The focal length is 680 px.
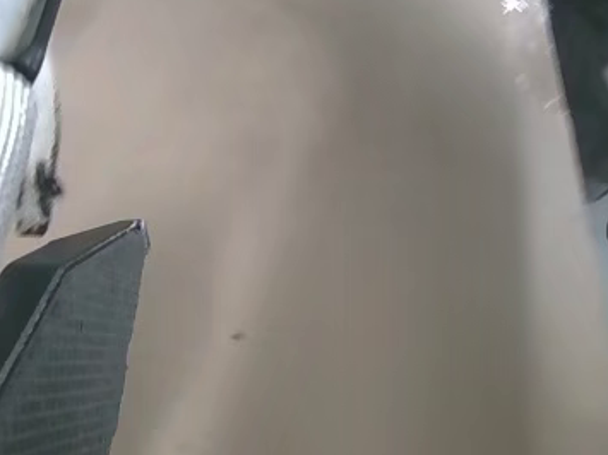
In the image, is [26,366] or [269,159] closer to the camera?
[26,366]

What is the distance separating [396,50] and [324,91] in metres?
0.047

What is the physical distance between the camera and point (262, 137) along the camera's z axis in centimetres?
19.1

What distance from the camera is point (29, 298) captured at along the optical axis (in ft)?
0.224

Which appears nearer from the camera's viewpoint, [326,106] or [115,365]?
[115,365]

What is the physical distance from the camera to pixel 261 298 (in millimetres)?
167

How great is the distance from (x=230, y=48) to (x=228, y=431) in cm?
11.5

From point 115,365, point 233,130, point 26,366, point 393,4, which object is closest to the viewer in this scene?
point 26,366

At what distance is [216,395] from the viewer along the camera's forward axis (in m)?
0.147

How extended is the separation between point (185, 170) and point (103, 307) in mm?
92

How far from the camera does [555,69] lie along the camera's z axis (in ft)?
0.975

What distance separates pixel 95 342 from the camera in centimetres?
8.0

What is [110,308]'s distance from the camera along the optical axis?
0.087 m

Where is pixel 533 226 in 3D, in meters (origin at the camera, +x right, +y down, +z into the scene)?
(0.080, -0.001, 0.230)

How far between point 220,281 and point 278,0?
0.112 metres

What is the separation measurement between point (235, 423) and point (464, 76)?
172mm

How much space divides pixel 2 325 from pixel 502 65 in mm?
253

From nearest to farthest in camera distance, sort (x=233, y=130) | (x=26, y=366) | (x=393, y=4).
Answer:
(x=26, y=366) < (x=233, y=130) < (x=393, y=4)

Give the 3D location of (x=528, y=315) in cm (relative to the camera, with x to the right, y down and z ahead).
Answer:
(6.9, 2.7, 20.4)

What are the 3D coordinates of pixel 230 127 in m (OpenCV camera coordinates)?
(-0.020, -0.028, 0.187)

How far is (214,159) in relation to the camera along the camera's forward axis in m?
0.179

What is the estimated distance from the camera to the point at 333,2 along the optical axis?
0.800 feet
